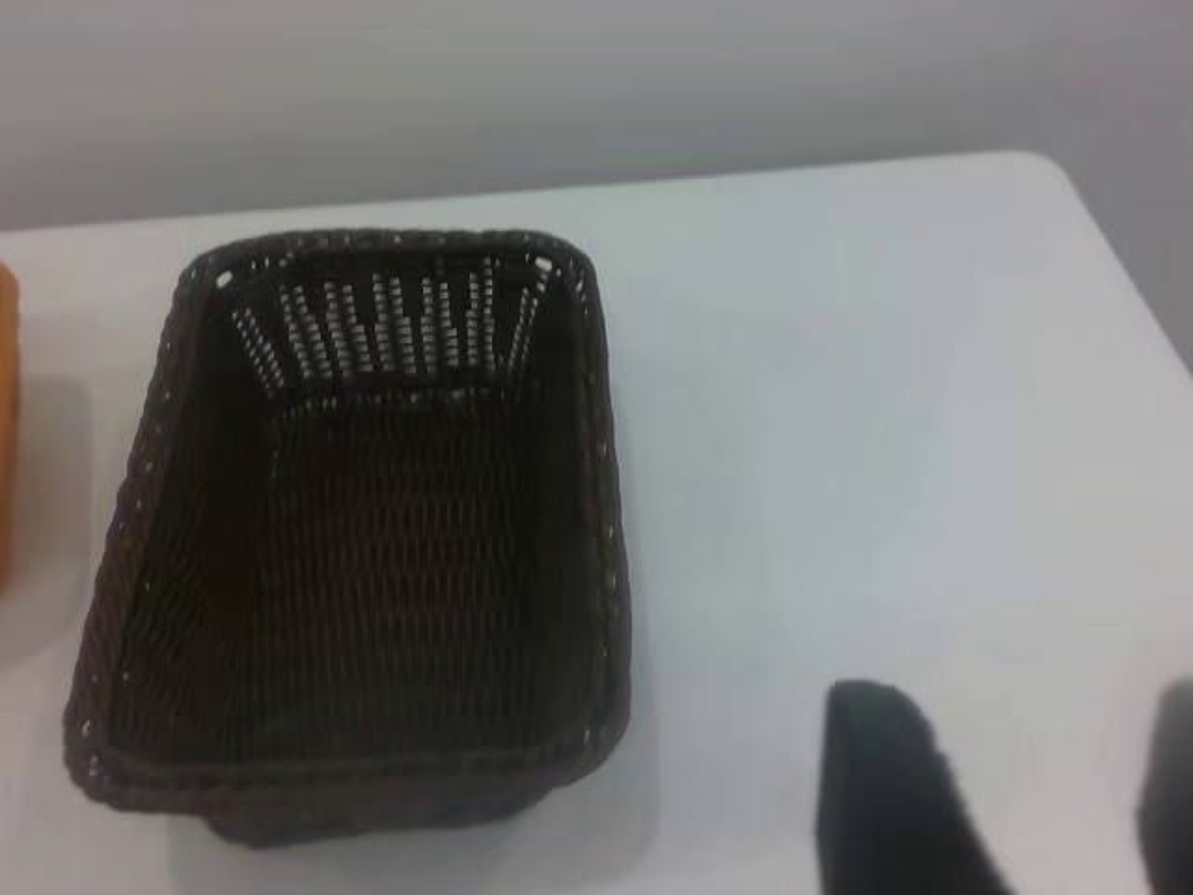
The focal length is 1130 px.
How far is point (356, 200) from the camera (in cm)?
83.5
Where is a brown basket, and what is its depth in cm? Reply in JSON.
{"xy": [358, 623], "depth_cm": 52.3}
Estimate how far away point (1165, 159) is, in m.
0.855
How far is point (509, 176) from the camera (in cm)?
83.2
